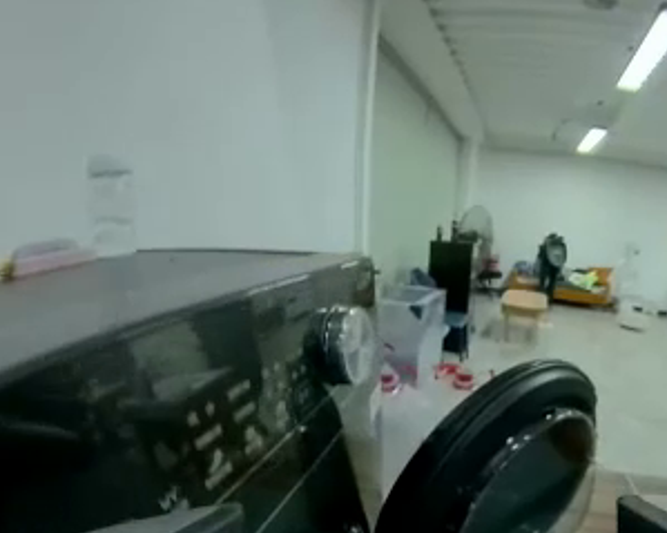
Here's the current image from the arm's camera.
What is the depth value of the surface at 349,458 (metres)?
0.28
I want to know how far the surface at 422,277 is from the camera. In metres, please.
2.85
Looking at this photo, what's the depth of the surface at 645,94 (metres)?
2.57
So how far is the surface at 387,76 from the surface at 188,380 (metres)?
2.95
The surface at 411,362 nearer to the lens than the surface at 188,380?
no
